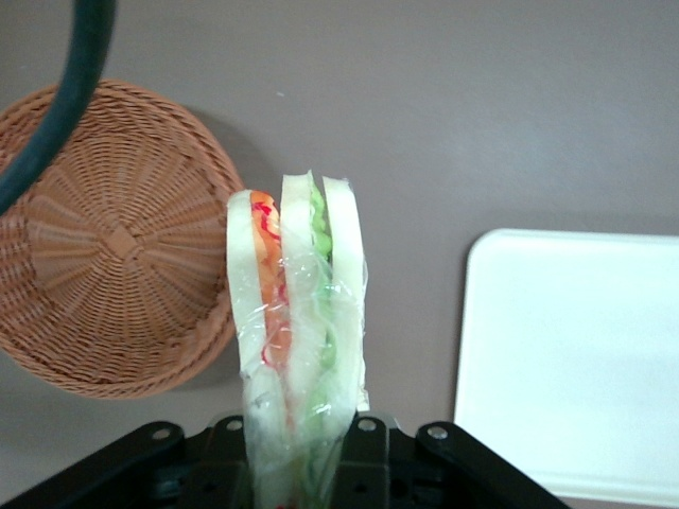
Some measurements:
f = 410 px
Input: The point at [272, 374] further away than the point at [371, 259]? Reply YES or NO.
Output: NO
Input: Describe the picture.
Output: A black gripper is at a plastic-wrapped sandwich on a grey surface, with a round brown woven basket on the left and a white tray on the right.
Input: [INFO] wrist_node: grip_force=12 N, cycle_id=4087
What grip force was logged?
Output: The logged grip force was 12 N.
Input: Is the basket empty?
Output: Yes, it's empty.
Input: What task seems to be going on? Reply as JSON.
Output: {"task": "picking up or moving a wrapped sandwich"}
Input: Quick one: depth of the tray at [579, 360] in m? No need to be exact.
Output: Estimated at 0.40 m.
